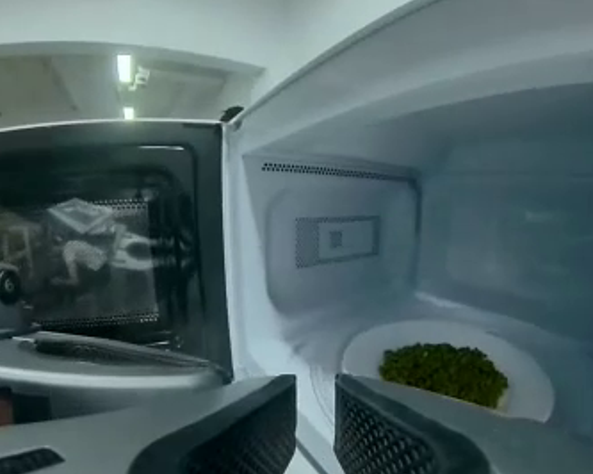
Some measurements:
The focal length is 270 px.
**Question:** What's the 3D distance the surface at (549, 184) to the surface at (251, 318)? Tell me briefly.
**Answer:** Roughly 32.8 cm.

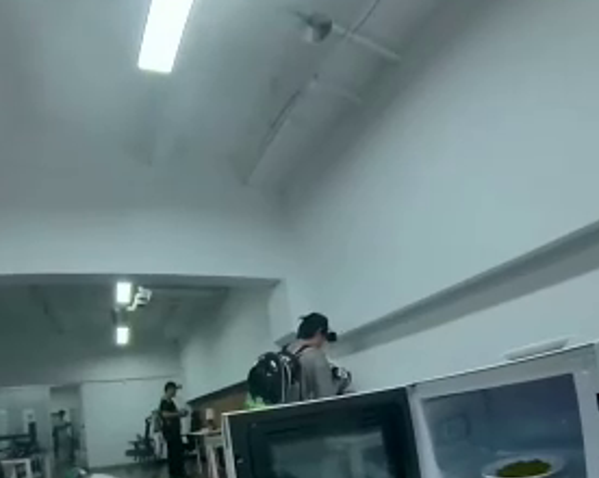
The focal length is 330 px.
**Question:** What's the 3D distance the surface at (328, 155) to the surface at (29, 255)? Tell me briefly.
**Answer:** Roughly 245.2 cm.

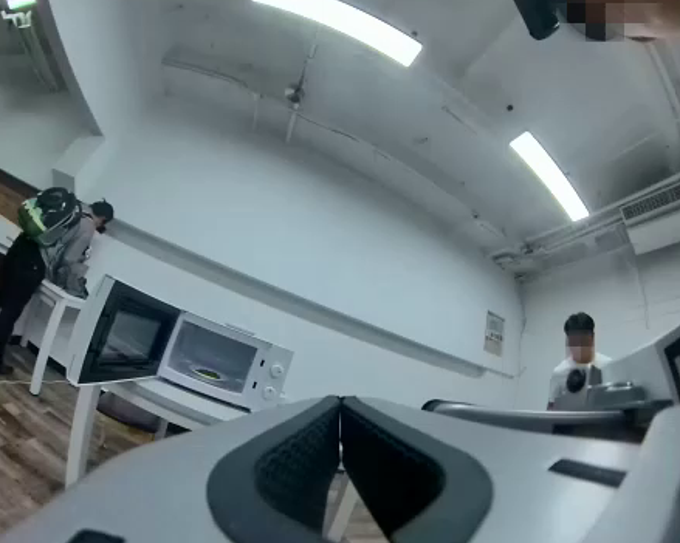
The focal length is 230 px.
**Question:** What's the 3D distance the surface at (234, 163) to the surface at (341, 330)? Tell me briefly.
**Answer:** Roughly 197.2 cm.

